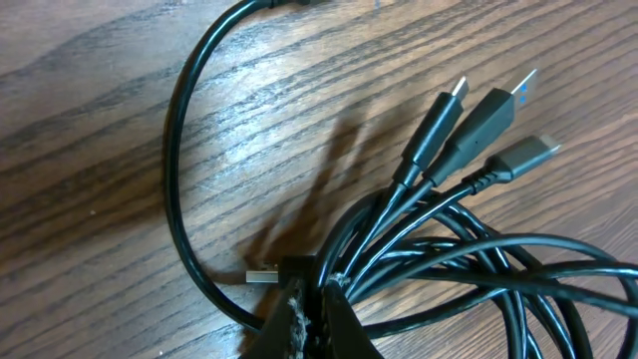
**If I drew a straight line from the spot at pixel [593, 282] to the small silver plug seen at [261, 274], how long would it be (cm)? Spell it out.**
Twenty-six centimetres

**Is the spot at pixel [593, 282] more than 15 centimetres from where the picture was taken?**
Yes

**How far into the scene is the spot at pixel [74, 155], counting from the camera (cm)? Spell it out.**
Ten centimetres

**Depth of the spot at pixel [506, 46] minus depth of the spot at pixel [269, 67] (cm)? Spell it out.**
Five centimetres

